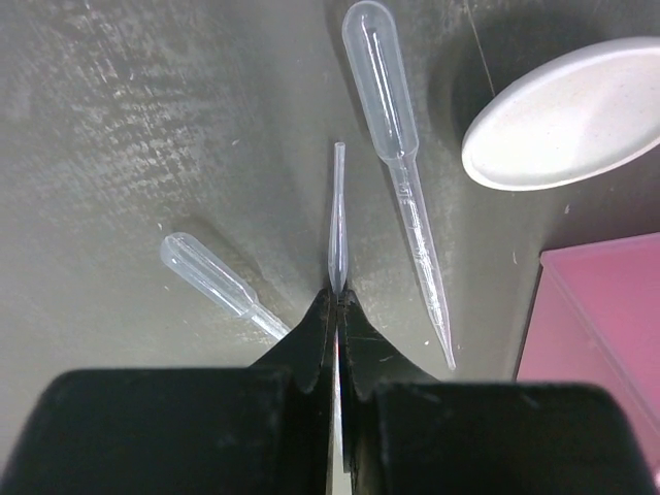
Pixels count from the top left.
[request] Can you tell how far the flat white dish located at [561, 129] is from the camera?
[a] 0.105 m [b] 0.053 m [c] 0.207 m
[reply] [a] 0.105 m
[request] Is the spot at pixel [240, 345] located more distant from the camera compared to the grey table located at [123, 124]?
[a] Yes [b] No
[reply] [a] Yes
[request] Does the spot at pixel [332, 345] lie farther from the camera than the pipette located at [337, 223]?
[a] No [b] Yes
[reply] [a] No
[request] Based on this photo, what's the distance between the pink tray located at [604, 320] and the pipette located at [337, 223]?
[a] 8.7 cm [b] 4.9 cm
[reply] [a] 8.7 cm
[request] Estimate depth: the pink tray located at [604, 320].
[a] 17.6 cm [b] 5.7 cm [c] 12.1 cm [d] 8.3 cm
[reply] [c] 12.1 cm
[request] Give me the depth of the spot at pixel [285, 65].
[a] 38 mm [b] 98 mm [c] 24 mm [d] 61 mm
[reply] [b] 98 mm
